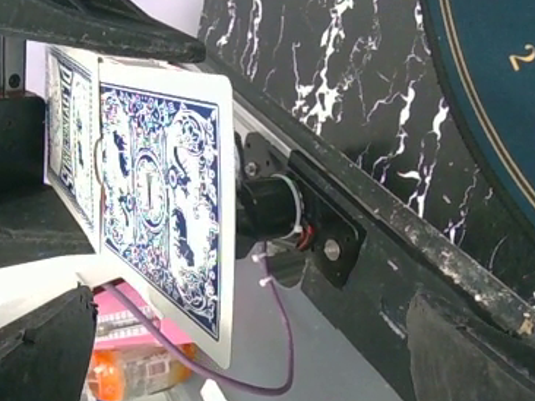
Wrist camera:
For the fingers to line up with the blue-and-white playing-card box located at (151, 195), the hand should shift 25 mm left.
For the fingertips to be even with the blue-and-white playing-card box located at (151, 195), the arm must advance 22 mm.
